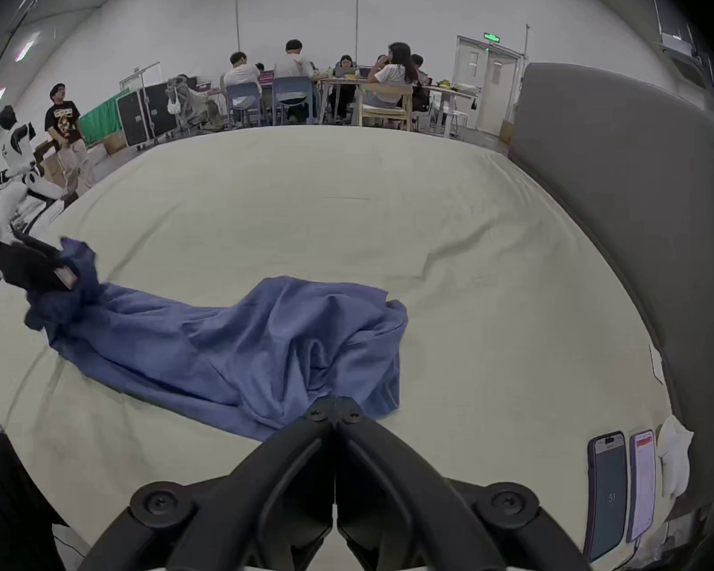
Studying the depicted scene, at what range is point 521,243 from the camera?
439 millimetres

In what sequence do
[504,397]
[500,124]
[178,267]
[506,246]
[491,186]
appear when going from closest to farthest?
[504,397]
[178,267]
[506,246]
[491,186]
[500,124]

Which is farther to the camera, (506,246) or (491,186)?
(491,186)

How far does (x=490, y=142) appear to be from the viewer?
405.5 cm

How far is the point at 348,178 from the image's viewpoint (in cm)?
57.2

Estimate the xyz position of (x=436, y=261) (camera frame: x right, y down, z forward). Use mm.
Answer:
(121, -36, 372)

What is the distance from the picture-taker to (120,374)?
7.23 inches

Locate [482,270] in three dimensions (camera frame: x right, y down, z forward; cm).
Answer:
(19.6, -2.5, 36.7)

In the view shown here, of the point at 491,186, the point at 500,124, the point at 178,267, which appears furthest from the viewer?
the point at 500,124

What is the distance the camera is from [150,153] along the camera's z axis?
3.123ft

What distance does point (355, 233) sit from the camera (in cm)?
40.9

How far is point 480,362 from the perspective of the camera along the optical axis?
25.5cm

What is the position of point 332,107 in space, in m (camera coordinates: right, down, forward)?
(-0.332, -2.808, 3.360)

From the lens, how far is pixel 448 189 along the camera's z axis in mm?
576

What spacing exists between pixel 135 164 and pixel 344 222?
1.24 m

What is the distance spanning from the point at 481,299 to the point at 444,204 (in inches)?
10.71

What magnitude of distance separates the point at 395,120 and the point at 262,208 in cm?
271.3

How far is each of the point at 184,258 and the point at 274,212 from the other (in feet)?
0.61

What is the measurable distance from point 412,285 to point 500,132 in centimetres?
644.3

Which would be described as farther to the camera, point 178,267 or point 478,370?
point 178,267

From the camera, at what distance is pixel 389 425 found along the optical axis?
0.20m

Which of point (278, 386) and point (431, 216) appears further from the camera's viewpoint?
point (431, 216)

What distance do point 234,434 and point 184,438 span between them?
5.3 centimetres
